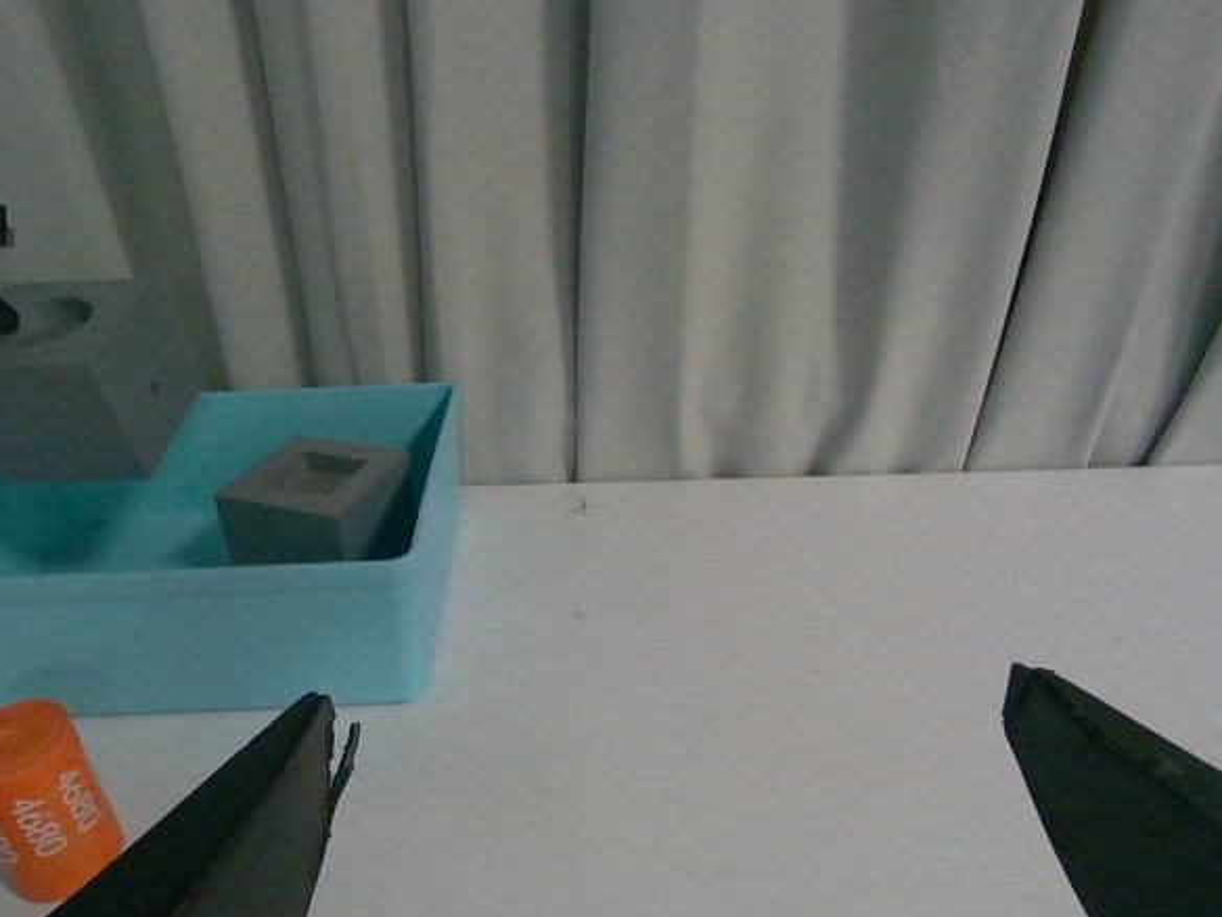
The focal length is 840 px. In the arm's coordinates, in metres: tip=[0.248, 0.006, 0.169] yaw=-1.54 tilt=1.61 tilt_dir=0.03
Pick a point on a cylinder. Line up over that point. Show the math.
Cylinder: at (32, 800)
Spot straight below the gripper: below the picture
Error right in the picture ~ -0.235 m
Error up in the picture ~ 0.167 m
Picture right, in the arm's axes = (cos(yaw), sin(yaw)) = (cos(-1.54), sin(-1.54)) = (0.031, -1.000)
Picture up, in the arm's axes = (-sin(yaw), cos(yaw)) = (1.000, 0.031)
Move = error right * picture right + error up * picture up = -0.235 * (0.031, -1.000) + 0.167 * (1.000, 0.031) = (0.160, 0.240) m
Goal = tip + move = (0.248, 0.006) + (0.160, 0.240) = (0.408, 0.246) m
Distance to move = sqrt(0.160**2 + 0.240**2) = 0.288 m
Lined up to begin with (within 0.02 m)? 0.288 >= 0.02, so no
